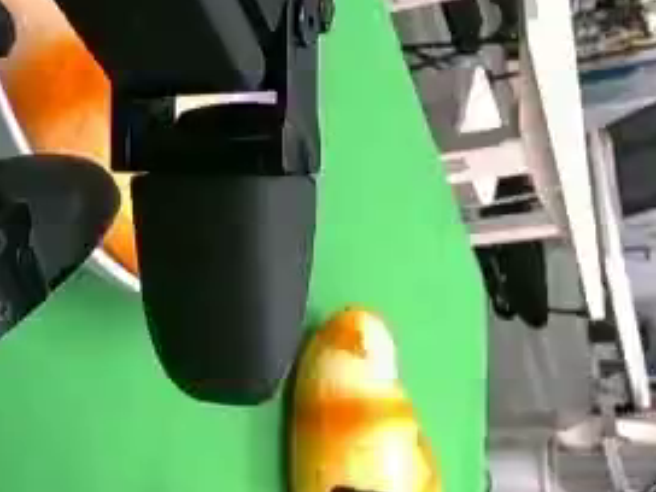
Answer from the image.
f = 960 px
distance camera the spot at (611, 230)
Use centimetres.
Around 281.0 centimetres.
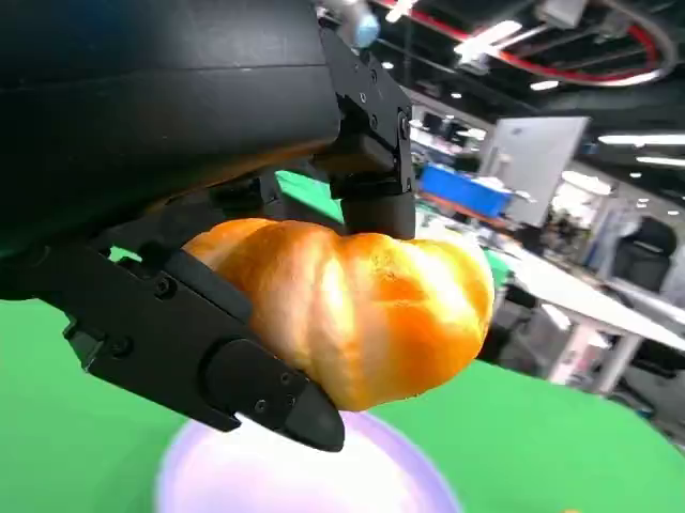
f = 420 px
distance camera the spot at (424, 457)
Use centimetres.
Around 32.1 centimetres.
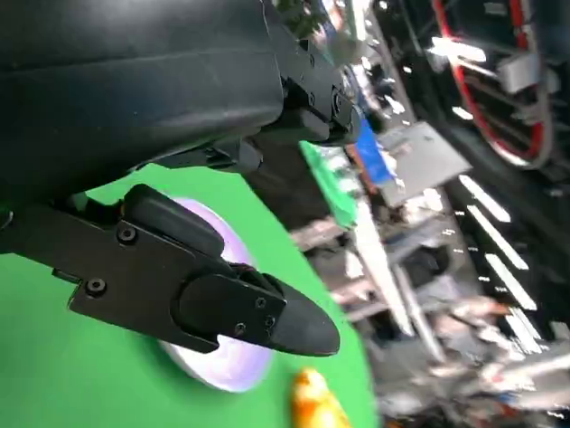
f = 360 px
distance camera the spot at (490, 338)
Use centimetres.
Around 222.9 centimetres.
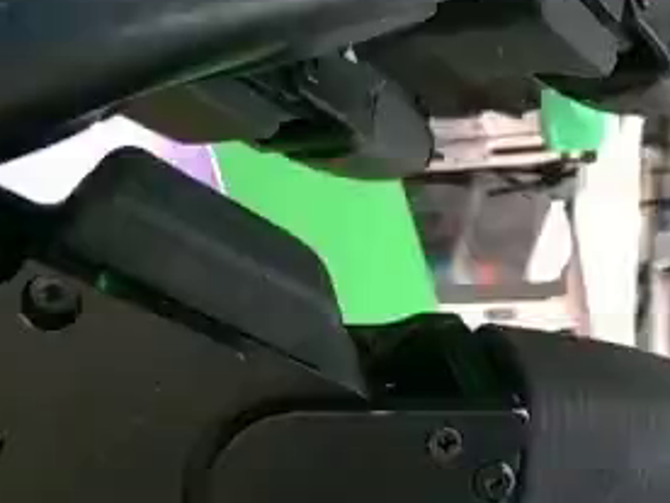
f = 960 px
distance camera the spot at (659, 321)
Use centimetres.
Around 302.1 centimetres.
